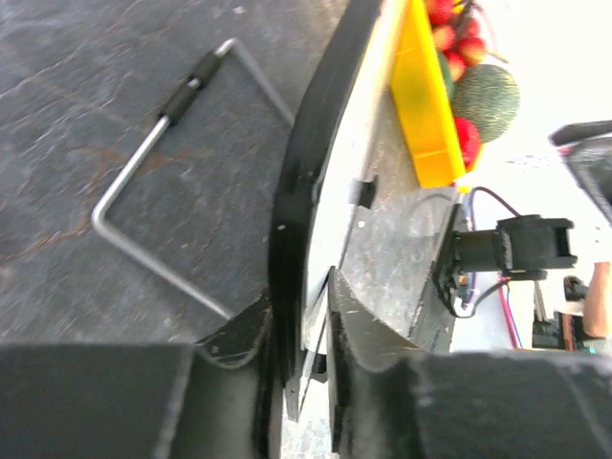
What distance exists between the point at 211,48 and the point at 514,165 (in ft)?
0.665

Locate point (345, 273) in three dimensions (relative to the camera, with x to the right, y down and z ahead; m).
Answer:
(0.029, 0.037, 0.325)

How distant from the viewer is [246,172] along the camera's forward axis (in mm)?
241

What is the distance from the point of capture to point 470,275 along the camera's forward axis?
0.637 metres

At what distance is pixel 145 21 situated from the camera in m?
0.193

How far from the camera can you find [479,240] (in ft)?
1.797

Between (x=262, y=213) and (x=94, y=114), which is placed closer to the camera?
(x=94, y=114)

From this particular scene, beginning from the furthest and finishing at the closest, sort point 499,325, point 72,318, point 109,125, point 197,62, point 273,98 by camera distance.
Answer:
point 499,325
point 273,98
point 197,62
point 109,125
point 72,318

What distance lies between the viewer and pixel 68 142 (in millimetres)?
157

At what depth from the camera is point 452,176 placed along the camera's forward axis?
18.43 inches

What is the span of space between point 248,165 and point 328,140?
16.7 centimetres

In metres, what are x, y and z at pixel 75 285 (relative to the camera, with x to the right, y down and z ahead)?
(-0.098, 0.023, 0.153)

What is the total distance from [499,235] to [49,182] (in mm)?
531

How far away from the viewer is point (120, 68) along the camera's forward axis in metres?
0.179

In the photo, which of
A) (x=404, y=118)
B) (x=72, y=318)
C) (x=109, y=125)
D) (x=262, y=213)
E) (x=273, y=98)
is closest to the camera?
(x=72, y=318)

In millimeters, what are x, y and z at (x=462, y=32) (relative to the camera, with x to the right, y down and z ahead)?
(196, -259, 485)

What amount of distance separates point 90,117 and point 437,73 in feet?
1.194

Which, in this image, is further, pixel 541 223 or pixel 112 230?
pixel 541 223

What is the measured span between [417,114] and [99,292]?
40.2cm

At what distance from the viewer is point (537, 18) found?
60.8cm

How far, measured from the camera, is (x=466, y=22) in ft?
1.592

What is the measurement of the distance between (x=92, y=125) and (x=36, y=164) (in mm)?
30

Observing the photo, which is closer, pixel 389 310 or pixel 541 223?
pixel 389 310
